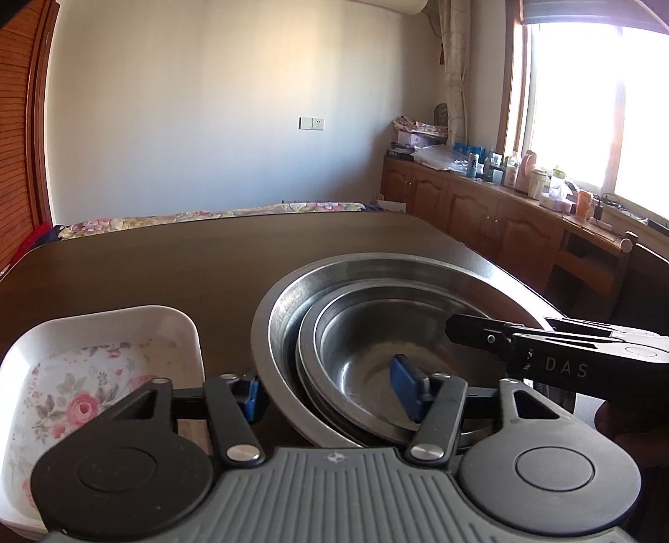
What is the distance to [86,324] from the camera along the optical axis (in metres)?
0.158

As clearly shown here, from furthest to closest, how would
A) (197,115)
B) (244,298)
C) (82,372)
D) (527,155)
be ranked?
(197,115), (527,155), (244,298), (82,372)

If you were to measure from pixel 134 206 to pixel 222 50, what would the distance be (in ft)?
3.856

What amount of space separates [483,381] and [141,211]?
2.197 meters

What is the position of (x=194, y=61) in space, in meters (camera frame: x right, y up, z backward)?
(-0.903, 1.438, -1.403)

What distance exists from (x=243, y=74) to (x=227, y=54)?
18.5 cm

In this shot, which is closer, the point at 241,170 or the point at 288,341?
the point at 288,341

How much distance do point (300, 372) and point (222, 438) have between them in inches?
3.07

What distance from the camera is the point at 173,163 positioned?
1695 millimetres

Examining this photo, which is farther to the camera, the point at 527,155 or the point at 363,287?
the point at 527,155

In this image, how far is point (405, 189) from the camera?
1.985 meters

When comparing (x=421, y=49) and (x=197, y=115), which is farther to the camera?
(x=421, y=49)

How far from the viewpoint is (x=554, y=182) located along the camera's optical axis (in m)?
1.211

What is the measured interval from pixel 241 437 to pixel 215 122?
2091 mm

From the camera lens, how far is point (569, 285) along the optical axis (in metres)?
1.055

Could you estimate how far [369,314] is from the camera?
0.653 ft

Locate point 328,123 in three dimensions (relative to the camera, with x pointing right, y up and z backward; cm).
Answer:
(-7.0, 114.4, -191.8)

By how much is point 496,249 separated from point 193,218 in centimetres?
138.0

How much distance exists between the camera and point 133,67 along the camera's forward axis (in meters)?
1.254

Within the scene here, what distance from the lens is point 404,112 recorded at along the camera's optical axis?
2.032 metres

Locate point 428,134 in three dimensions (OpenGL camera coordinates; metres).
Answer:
(0.609, 1.054, -1.858)

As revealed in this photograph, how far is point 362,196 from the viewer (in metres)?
2.271

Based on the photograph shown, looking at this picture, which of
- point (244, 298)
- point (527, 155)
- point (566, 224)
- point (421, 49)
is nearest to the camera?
point (244, 298)
